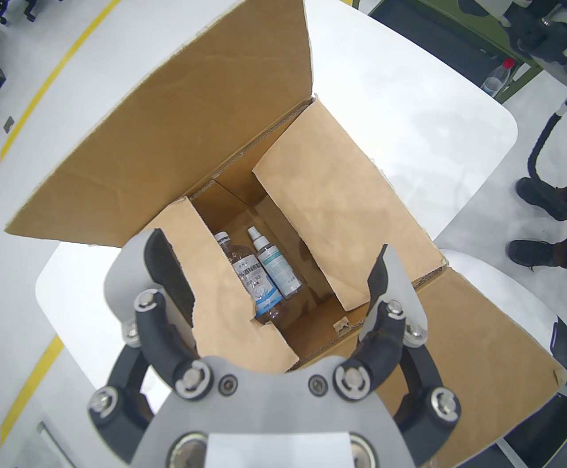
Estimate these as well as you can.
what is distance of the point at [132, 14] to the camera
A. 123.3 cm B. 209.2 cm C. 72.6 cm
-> A. 123.3 cm
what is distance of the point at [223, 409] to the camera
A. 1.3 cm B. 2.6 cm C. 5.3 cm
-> C. 5.3 cm
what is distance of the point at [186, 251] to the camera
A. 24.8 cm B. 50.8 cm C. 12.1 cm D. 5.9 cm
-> A. 24.8 cm
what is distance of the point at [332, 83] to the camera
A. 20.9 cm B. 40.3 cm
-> B. 40.3 cm
